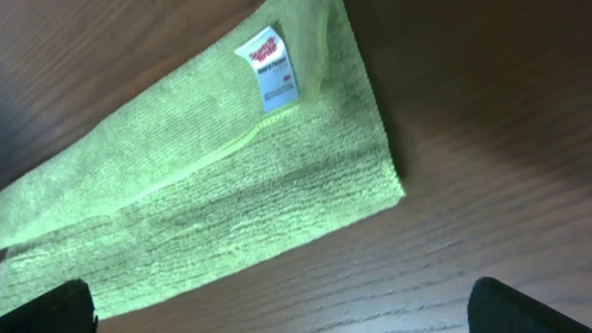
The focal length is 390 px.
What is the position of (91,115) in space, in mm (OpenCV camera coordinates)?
(-145, -36, 266)

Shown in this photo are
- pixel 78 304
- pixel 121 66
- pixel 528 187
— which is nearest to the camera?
pixel 78 304

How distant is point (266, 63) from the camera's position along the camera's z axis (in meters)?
0.19

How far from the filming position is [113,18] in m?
0.26

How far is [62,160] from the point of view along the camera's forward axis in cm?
25.0

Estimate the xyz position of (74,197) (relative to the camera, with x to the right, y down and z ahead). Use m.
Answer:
(-0.144, 0.020, 0.243)

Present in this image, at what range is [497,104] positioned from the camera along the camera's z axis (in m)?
0.16

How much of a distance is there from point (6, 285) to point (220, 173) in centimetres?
20.4

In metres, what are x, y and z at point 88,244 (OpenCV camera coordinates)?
(-0.138, 0.052, 0.250)

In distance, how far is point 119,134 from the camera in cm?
22.8

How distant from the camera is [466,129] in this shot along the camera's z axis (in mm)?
169

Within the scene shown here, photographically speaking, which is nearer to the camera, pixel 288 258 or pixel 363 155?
pixel 363 155

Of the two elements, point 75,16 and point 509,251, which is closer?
point 509,251

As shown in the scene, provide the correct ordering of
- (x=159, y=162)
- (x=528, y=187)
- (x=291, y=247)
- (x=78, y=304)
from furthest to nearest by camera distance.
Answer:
(x=159, y=162), (x=291, y=247), (x=528, y=187), (x=78, y=304)

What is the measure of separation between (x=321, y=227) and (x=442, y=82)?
83 mm

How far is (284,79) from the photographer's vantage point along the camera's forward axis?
18.4 centimetres

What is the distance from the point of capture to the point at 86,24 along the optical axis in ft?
0.87

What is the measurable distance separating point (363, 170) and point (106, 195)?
16.3cm

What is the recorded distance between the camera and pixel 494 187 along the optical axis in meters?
0.17

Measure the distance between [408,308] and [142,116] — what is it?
0.17m

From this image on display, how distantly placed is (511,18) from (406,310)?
0.13 metres

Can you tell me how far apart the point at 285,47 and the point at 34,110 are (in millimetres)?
231
